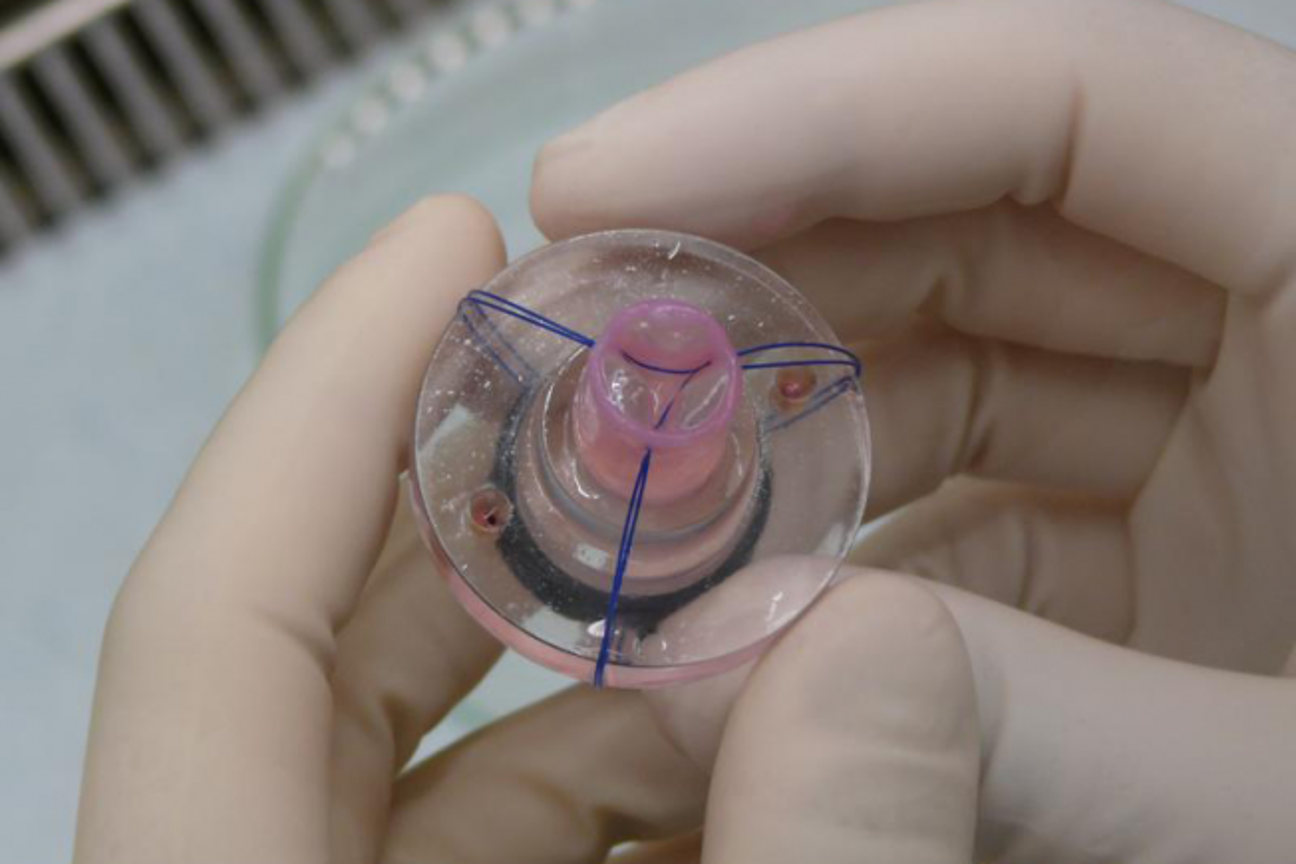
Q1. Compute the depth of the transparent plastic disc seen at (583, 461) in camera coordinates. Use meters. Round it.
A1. Roughly 0.16 m

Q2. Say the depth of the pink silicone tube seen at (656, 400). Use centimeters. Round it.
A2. Roughly 16 cm

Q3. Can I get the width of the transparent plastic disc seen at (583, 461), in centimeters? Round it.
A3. Roughly 4 cm

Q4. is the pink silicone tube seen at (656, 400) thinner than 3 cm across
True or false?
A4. True

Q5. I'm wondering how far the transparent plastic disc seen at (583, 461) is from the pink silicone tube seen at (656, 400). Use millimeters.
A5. Roughly 9 mm

